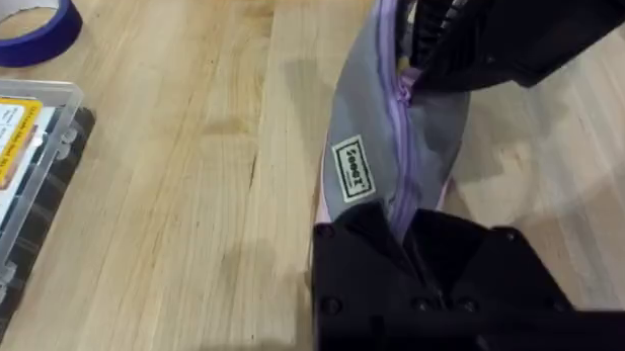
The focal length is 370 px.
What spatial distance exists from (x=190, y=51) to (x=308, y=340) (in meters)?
0.277

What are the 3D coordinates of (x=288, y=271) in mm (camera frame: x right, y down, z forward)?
(-16, 65, 247)

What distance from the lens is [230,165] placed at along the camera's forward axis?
0.944 feet

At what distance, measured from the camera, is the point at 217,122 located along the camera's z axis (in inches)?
12.15

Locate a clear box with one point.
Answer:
(21, 187)

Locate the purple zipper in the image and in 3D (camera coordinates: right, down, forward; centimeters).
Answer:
[399, 148], at (4.7, -1.5, 19.9)

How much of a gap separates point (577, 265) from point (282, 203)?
0.210m

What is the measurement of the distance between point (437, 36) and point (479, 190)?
0.449ft

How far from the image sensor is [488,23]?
0.153 m

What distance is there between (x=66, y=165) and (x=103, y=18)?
0.184 meters

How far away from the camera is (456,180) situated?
0.287 m

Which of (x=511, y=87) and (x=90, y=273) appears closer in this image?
(x=90, y=273)

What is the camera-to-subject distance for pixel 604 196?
28.3 centimetres

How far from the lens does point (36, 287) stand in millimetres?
238

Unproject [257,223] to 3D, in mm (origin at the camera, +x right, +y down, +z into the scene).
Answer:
(-39, 34, 264)

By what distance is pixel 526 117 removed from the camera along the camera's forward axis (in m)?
0.320

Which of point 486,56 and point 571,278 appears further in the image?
point 571,278

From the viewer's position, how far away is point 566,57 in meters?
0.152

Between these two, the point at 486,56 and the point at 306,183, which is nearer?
the point at 486,56
